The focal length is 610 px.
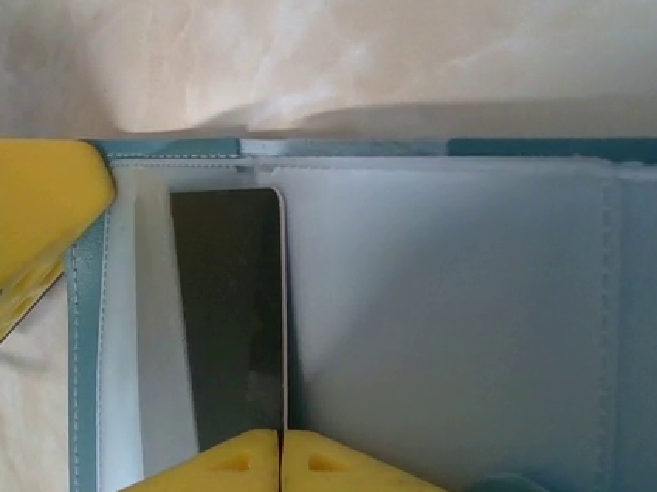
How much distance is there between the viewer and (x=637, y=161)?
67 mm

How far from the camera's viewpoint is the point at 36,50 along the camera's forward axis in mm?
169

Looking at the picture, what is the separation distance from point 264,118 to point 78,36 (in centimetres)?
7.6

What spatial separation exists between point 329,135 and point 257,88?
0.019 metres

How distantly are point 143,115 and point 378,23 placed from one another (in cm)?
6.6

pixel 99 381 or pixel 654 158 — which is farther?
pixel 99 381

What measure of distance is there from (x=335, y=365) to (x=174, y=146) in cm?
5.8

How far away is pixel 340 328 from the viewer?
0.325 feet

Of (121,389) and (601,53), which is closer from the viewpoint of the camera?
(601,53)

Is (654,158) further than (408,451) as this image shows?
No

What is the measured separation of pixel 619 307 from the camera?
0.070m

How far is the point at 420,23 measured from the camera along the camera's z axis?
8.3cm

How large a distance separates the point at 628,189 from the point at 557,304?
1.6cm

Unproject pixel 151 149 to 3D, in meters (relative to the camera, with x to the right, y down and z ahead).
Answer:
(-0.039, -0.021, 0.130)

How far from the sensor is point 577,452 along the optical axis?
75 mm

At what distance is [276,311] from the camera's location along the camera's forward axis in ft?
0.356

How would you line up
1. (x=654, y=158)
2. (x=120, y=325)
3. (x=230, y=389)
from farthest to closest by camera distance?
(x=120, y=325), (x=230, y=389), (x=654, y=158)

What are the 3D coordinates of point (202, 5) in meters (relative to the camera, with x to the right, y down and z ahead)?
(-0.024, -0.046, 0.115)

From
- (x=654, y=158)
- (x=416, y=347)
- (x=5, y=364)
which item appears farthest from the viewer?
(x=5, y=364)

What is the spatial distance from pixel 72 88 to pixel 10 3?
5.1 centimetres

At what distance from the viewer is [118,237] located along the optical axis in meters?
0.145

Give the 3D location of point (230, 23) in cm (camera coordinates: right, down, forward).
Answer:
(-1.8, -4.1, 10.9)

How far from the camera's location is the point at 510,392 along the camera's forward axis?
0.080 meters
